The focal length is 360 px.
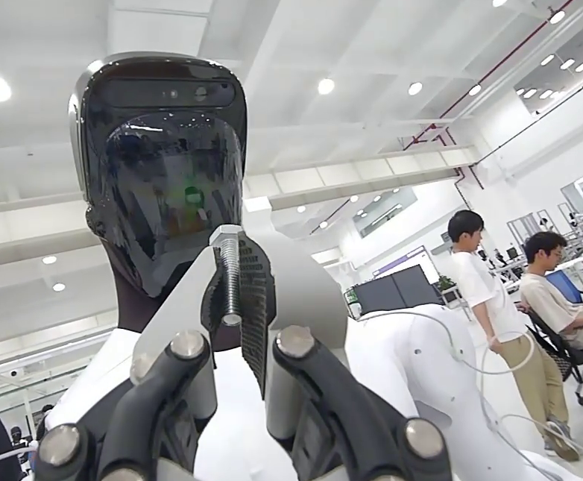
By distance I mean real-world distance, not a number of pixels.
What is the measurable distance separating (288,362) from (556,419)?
2791 millimetres

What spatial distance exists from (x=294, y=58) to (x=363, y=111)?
6.066 ft

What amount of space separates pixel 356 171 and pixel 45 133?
182.53 inches

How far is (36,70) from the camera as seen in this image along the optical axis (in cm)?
298.7

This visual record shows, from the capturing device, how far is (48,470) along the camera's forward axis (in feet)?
0.20

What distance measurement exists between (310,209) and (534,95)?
4372 mm

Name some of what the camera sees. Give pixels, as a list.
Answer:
- bolt [228,282]

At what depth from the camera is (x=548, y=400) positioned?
2172 millimetres

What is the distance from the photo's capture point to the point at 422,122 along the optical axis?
21.645 feet

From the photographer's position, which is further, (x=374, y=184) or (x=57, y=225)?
(x=374, y=184)

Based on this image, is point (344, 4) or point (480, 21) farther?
point (480, 21)

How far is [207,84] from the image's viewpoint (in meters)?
0.30

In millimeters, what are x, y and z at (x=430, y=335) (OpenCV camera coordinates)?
(150, 107, 400)

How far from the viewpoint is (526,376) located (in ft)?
7.25

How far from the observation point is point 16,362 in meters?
5.03

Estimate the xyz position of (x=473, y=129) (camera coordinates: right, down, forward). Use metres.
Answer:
(3.555, -2.194, 7.382)

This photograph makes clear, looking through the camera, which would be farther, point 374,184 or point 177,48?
point 374,184

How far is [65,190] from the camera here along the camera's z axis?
428.2cm
